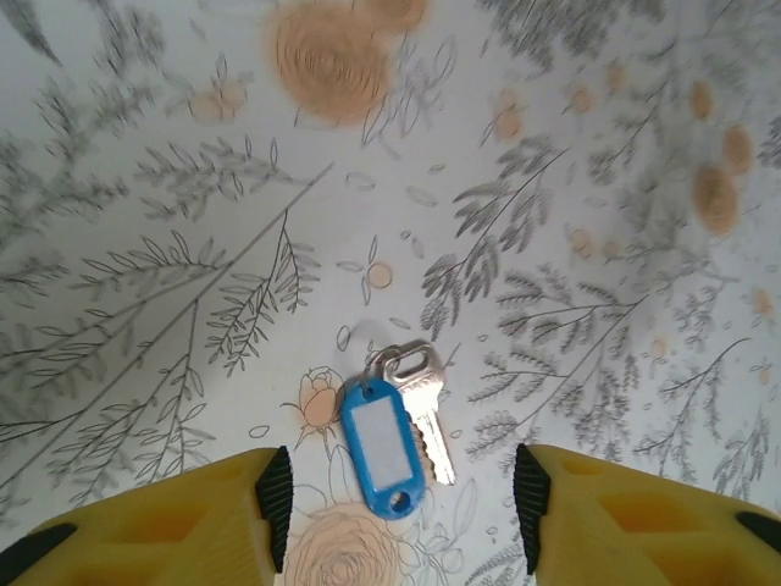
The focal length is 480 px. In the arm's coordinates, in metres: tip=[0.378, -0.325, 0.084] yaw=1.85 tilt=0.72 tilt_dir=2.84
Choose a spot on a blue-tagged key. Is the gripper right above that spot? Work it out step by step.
Blue-tagged key: at (375, 421)
Spot straight below the gripper: (313, 425)
Offset right in the image ≈ 0.021 m
Offset up in the image ≈ 0.000 m
Image right, in the arm's axes = (cos(yaw), sin(yaw)) = (cos(1.85), sin(1.85)) = (-0.276, 0.961)
Image up, in the arm's axes = (-sin(yaw), cos(yaw)) = (-0.961, -0.276)
Move = offset right × image right + offset up × image up = 0.021 × (-0.276, 0.961) + 0.000 × (-0.961, -0.276) = (-0.006, 0.020) m
Goal = tip + move = (0.378, -0.325) + (-0.006, 0.020) = (0.372, -0.305) m
Length of the move = √((-0.006)² + 0.020²) = 0.021 m
Lined up (within 0.02 m)? 0.021 ≥ 0.02, so no
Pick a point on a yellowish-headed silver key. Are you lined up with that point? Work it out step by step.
Yellowish-headed silver key: at (419, 383)
Spot straight below the gripper: (313, 425)
Offset right in the image ≈ 0.039 m
Offset up in the image ≈ 0.012 m
Image right, in the arm's axes = (cos(yaw), sin(yaw)) = (cos(1.85), sin(1.85)) = (-0.276, 0.961)
Image up, in the arm's axes = (-sin(yaw), cos(yaw)) = (-0.961, -0.276)
Move = offset right × image right + offset up × image up = 0.039 × (-0.276, 0.961) + 0.012 × (-0.961, -0.276) = (-0.022, 0.034) m
Goal = tip + move = (0.378, -0.325) + (-0.022, 0.034) = (0.356, -0.291) m
Length of the move = √((-0.022)² + 0.034²) = 0.040 m
Lined up (within 0.02 m)? 0.040 ≥ 0.02, so no
